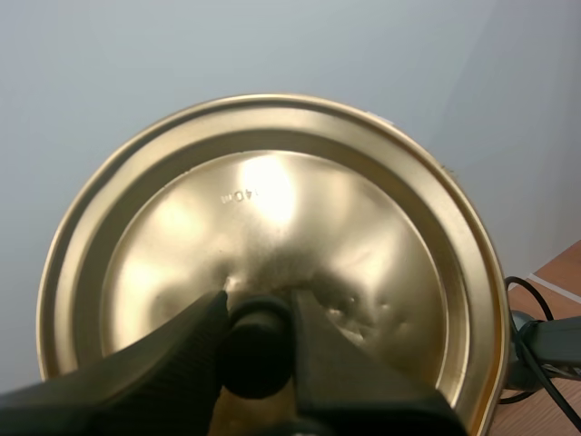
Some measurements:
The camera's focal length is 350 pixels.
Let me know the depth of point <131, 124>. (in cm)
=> Point <131, 124> sits about 38.2 centimeters away.
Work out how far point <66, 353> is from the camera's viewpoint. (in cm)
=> Its depth is about 13.0 centimeters.
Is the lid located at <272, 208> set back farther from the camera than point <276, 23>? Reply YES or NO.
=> NO
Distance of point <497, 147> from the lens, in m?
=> It's about 0.552 meters away.
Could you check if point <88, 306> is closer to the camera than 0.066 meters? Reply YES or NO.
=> NO
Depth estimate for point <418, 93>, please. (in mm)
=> The camera is 478 millimeters from point <418, 93>.
